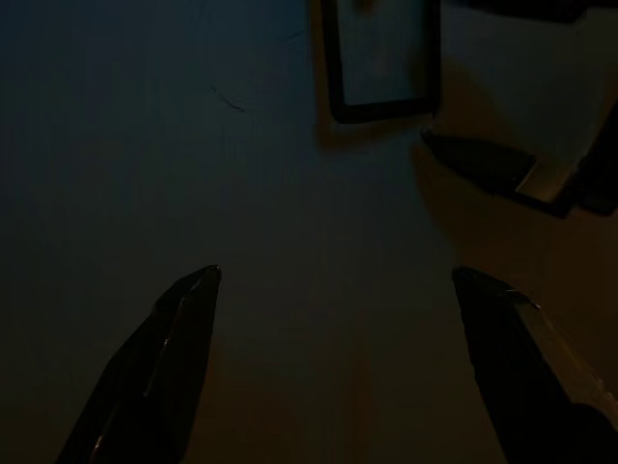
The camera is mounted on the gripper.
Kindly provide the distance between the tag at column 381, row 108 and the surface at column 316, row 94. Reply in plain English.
As the crow flies, the tag at column 381, row 108 to the surface at column 316, row 94 is 3.5 centimeters.
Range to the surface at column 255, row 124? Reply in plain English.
The distance between the camera and the surface at column 255, row 124 comes out to 19.7 centimeters.
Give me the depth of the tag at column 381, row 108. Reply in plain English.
From the lens, the tag at column 381, row 108 is about 20.4 centimeters away.
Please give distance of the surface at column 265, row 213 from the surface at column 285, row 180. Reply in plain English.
Between the surface at column 265, row 213 and the surface at column 285, row 180, the distance is 2.1 centimeters.
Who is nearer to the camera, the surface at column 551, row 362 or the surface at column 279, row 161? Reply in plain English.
For the surface at column 551, row 362 versus the surface at column 279, row 161, closer to the camera is the surface at column 551, row 362.
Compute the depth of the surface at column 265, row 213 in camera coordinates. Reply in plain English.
The depth at the surface at column 265, row 213 is 21.1 centimeters.
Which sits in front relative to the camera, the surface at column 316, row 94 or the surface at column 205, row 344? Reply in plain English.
Between the surface at column 316, row 94 and the surface at column 205, row 344, the one that comes first in depth is the surface at column 205, row 344.
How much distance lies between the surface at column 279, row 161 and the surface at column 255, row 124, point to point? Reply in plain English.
Measured in 3D, the distance from the surface at column 279, row 161 to the surface at column 255, row 124 is 2.2 centimeters.
